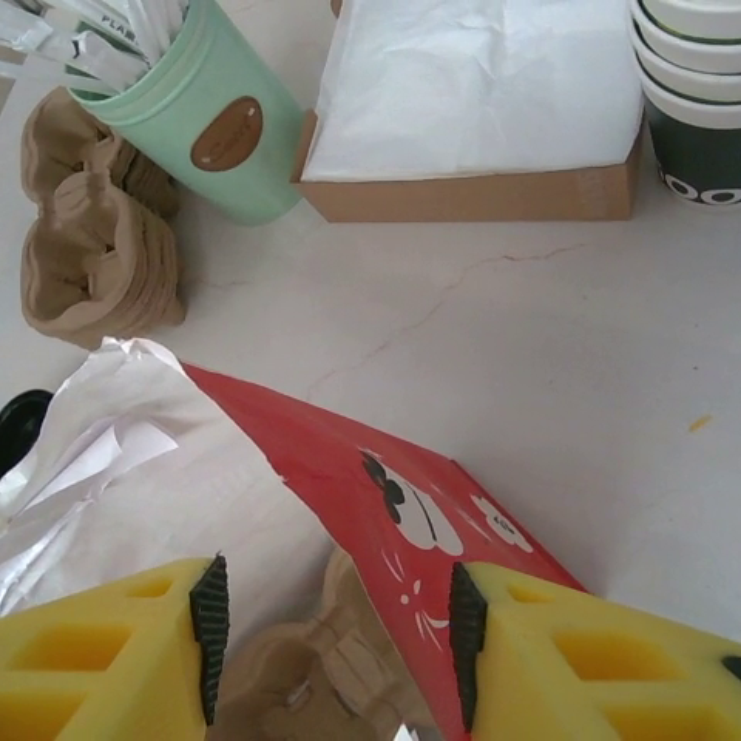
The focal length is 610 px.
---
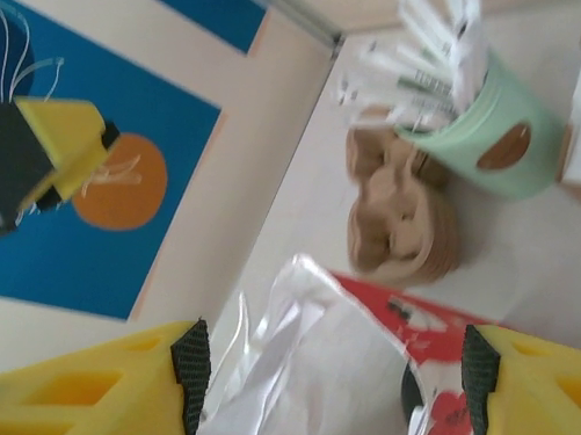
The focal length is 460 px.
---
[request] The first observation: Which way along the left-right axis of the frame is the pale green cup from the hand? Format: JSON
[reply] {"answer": "left"}
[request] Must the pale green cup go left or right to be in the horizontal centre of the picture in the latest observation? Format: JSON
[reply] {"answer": "left"}
